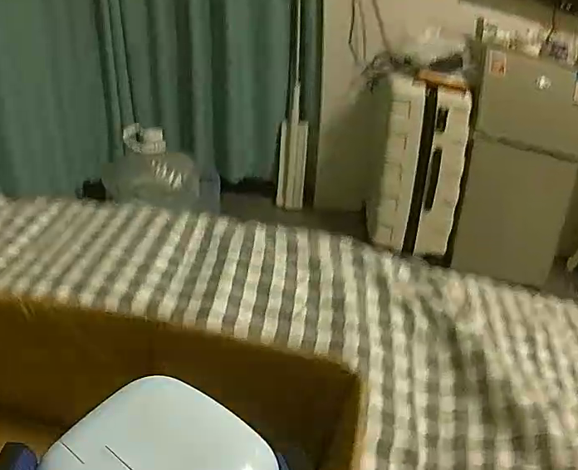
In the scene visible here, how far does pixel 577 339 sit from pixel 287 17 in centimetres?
182.5

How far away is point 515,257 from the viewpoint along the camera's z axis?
1.717 meters

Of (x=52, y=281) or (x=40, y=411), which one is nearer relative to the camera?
(x=40, y=411)

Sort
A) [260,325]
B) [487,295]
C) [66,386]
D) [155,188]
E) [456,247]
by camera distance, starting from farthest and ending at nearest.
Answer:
[456,247] → [155,188] → [487,295] → [260,325] → [66,386]

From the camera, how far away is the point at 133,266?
376 millimetres

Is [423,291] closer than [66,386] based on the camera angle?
No

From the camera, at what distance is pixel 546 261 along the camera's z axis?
1715 mm

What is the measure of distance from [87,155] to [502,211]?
1617mm

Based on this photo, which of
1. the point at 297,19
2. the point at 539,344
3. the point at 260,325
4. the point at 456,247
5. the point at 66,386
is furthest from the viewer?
the point at 297,19

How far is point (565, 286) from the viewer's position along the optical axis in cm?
180.6

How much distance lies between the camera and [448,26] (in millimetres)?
1777

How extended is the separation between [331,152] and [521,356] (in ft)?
5.893

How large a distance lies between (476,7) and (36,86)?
5.337ft

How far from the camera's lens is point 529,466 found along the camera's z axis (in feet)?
0.835

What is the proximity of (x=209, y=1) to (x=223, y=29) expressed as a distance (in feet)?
0.444

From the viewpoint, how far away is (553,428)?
26.1 cm

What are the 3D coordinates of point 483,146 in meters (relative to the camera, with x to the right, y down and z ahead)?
(0.641, -0.299, 1.570)

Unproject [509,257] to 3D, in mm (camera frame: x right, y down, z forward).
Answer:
(797, 50, 1718)

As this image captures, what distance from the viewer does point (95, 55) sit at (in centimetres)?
199.6

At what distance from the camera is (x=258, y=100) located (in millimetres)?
2101

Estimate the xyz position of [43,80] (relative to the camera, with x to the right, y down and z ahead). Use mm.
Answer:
(-836, -589, 1634)

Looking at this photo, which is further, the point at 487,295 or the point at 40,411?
the point at 487,295

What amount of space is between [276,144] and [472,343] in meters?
1.897
